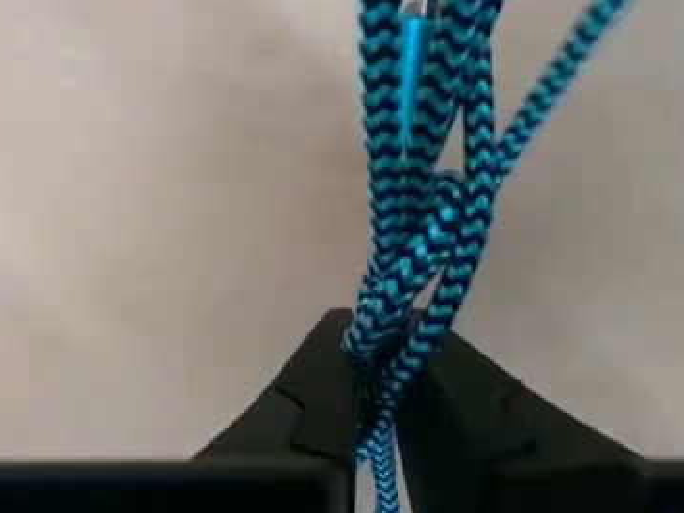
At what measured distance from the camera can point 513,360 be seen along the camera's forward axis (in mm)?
140

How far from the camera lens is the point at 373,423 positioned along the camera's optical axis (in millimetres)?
91

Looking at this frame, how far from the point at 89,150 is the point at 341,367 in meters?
0.096

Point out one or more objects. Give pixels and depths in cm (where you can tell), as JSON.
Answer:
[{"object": "metallic teal plug shell", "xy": [414, 29], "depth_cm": 7.3}, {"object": "teal braided USB cable", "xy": [431, 125]}]

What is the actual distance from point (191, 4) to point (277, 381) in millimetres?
89

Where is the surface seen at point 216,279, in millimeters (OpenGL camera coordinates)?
(-31, -5, -148)

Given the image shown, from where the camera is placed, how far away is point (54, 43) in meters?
0.136

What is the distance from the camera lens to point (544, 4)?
0.115 meters

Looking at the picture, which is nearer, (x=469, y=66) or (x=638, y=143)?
(x=469, y=66)

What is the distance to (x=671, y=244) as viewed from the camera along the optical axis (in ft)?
0.411

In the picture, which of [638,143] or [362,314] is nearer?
[362,314]

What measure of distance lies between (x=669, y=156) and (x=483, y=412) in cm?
7.8

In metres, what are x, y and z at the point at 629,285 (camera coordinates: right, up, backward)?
(0.058, -0.006, -0.130)

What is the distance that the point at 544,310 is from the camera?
0.135 m

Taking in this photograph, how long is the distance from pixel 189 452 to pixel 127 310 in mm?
43

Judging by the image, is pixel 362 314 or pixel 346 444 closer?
pixel 346 444

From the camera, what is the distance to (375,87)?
7.5 cm

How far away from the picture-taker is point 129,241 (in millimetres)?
149
